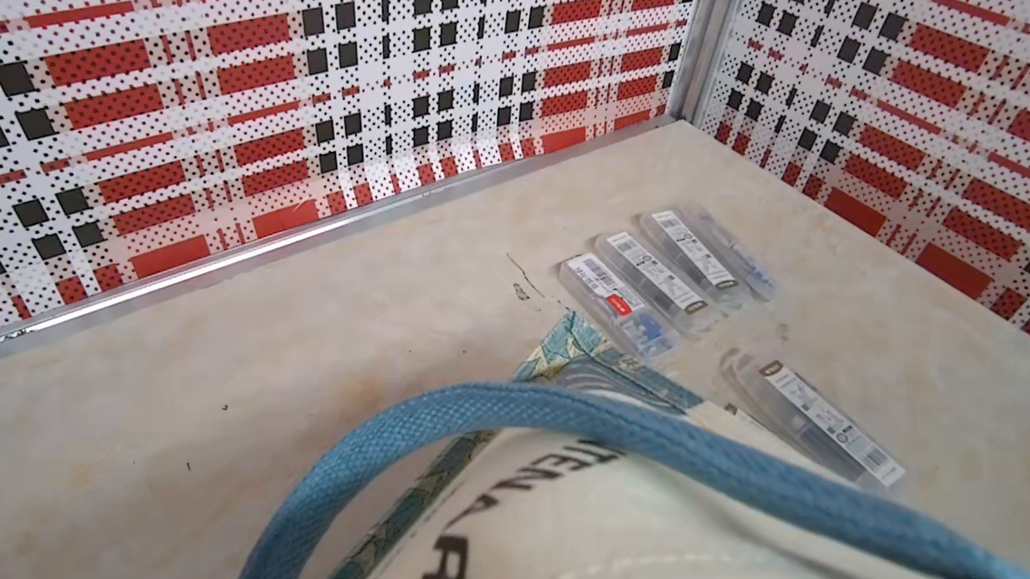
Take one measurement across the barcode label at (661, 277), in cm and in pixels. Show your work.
Physical size ≈ 10.8 cm
Opposite edges: (616, 235), (697, 310)
Apparent size = √((697 - 616)² + (310 - 235)²) = 110 px
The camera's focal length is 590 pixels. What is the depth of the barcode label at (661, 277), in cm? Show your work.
Depth = focal length · physical size / apparent size = 590 · 10.8 / 110 = 57.9 cm
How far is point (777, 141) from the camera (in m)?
0.753
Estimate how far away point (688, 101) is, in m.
0.833
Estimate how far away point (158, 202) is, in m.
0.538
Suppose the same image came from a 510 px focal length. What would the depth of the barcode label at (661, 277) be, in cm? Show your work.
Depth = focal length · physical size / apparent size = 510 · 10.8 / 110 = 50.1 cm
